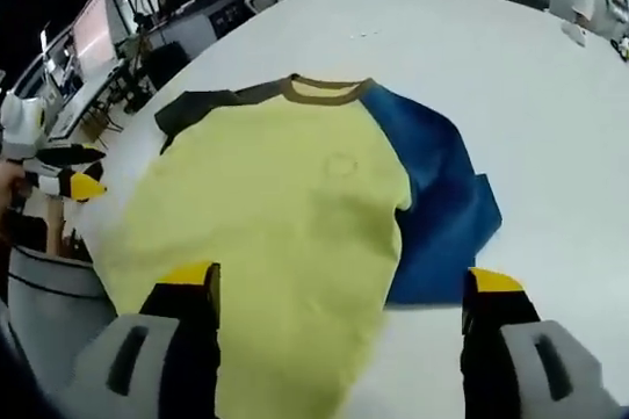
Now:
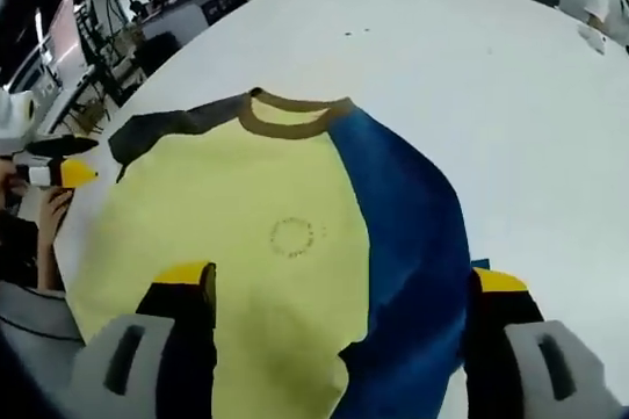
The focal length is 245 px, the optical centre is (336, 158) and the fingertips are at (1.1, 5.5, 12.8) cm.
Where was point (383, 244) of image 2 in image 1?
[413, 165]
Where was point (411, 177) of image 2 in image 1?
[426, 124]
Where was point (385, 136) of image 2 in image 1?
[406, 102]
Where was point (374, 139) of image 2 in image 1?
[397, 104]
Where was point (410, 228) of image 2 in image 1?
[430, 154]
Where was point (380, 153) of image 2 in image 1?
[403, 112]
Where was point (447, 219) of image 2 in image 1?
[454, 145]
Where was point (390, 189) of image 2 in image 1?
[415, 134]
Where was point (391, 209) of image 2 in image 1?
[415, 144]
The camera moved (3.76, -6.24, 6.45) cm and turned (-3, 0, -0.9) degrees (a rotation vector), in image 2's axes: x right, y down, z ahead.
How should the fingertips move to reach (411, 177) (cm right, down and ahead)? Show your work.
In image 1: (426, 124)
Lens distortion: small
With the camera's turn undone = (426, 124) rotated by (3, 0, 0.9) degrees = (427, 112)
Parallax in y = 112 - 177 = -65 px
Pixels from centre = 112 - 158 = -46 px
Depth = (focal length * move down - pixels from centre * move ahead) / parallax = (245 * (-6.24) - (-46) * 6.45) / (-65) = (-1528.8 - (-296.7)) / (-65) = -1232.1 / (-65) = 19.0 cm
Right of the camera = (x - centre x) * depth / focal length = (411 - 336) * 19.0 / 245 = 5.8 cm
Down from the camera = (y - centre y) * depth / focal length = (177 - 158) * 19.0 / 245 = 1.5 cm
Offset = (right, down, depth) - fingertips = (5.8, 1.5, 19.0) - (1.1, 5.5, 12.8) = (4.7, -4.0, 6.2) cm
If I closed now, would that point be between the fingertips? no
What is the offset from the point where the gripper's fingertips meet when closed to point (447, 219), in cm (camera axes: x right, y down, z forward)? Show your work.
In image 1: (454, 145)
Lens distortion: too large to triangulate
Depth by eye: about 14.4 cm
Right of the camera: about 7.2 cm
Down from the camera: about 4.0 cm
Offset = (right, down, depth) - fingertips = (7.2, 4.0, 14.4) - (1.1, 5.5, 12.8) = (6.1, -1.5, 1.6) cm
If I closed now, would that point be between the fingertips? no
